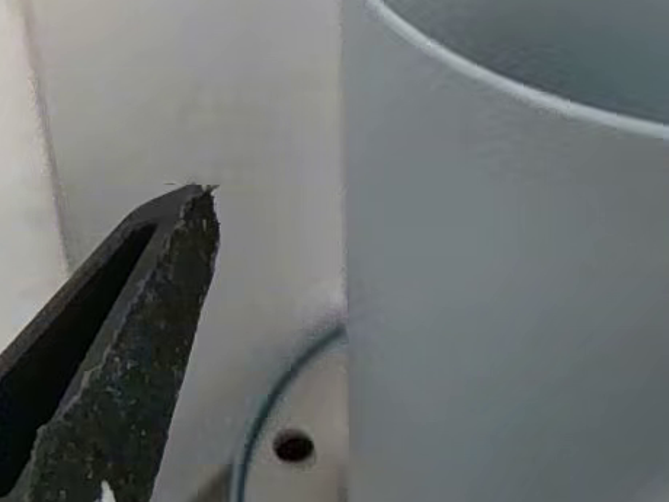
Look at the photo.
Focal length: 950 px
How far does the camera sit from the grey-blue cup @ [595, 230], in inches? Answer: 3.8 inches
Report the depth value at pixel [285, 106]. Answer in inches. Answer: 7.4 inches
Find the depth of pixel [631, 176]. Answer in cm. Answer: 9.0 centimetres
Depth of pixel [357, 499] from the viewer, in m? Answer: 0.175 metres
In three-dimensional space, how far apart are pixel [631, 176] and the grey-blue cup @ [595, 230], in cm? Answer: 0.9 centimetres
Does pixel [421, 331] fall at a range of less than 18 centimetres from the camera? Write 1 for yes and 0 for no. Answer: 1
